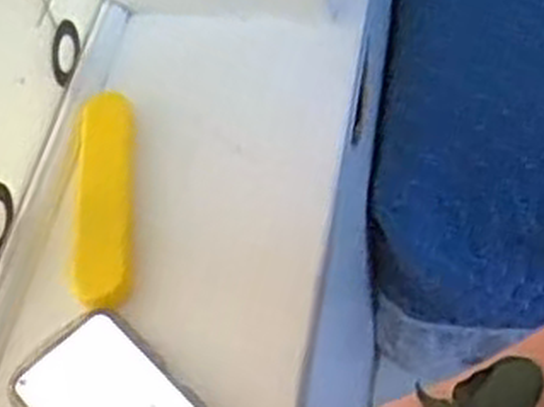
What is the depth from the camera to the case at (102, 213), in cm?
69.2
